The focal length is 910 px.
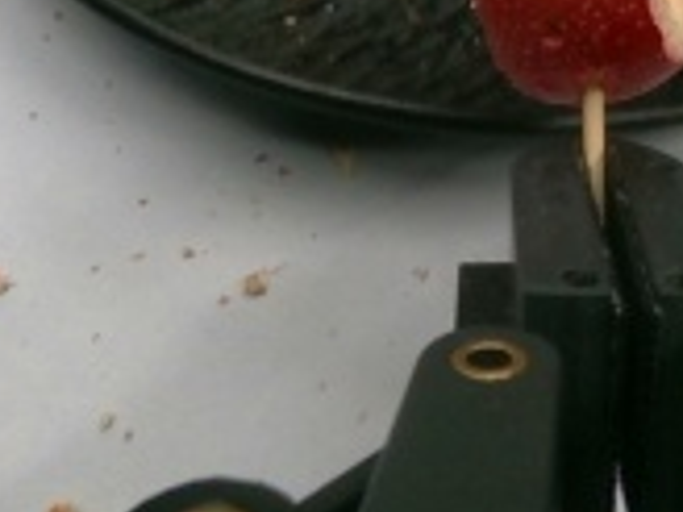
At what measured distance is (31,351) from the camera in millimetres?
141

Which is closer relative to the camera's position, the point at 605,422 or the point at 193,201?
the point at 605,422

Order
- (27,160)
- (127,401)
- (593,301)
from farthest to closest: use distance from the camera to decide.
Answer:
(27,160) > (127,401) > (593,301)

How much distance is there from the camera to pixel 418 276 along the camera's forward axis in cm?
14.8

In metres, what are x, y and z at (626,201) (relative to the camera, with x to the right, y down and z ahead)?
(0.030, -0.006, 0.091)

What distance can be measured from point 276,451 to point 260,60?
0.193 feet

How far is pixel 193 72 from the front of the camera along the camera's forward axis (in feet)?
0.567

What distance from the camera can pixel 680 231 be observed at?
3.27 inches

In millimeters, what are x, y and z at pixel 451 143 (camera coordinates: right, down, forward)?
(20, -21, 164)

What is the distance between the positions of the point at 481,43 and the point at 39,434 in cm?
9.3

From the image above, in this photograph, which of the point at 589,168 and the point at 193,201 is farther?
the point at 193,201

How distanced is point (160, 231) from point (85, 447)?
3.6 centimetres

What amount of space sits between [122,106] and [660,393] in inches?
4.73

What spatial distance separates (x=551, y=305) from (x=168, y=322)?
79mm

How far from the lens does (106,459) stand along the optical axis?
13.2 cm

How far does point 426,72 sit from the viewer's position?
5.81 inches

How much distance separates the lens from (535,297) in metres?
0.078

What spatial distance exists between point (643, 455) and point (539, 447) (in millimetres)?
20

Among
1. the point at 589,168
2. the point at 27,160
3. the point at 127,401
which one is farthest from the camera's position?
the point at 27,160

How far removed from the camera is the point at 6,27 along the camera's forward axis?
7.06 inches

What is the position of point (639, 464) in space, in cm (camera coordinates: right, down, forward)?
(2.7, 1.9, 7.9)

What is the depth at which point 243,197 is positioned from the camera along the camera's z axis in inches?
6.17

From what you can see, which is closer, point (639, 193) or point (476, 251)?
point (639, 193)
